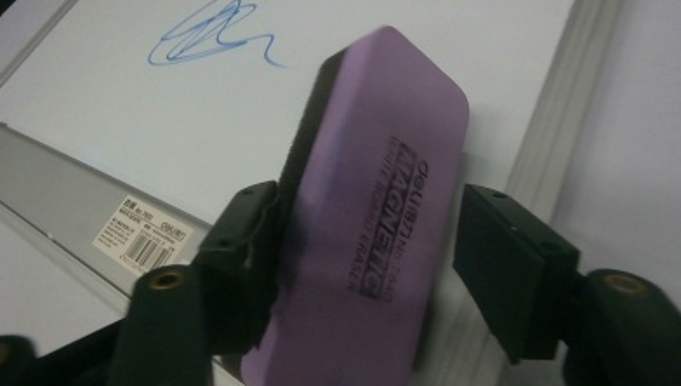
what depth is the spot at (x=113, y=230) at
196mm

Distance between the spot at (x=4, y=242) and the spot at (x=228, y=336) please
249mm

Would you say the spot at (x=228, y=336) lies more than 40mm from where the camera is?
yes

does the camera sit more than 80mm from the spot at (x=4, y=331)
yes

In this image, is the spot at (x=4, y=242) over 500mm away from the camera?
no

